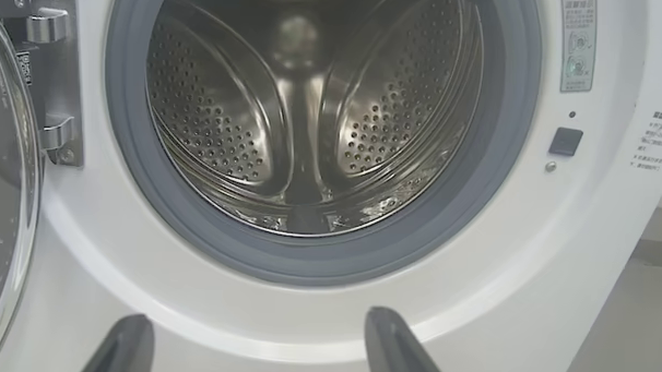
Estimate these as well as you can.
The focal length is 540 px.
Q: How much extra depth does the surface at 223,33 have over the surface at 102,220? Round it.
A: about 24 cm
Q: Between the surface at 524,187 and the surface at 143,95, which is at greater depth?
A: the surface at 524,187
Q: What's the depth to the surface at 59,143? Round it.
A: about 37 cm
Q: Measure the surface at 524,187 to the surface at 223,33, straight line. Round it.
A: about 40 cm
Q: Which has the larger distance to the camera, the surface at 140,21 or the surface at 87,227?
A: the surface at 87,227
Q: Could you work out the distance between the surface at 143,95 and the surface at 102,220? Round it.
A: about 11 cm
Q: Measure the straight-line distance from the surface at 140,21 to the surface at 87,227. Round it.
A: about 17 cm
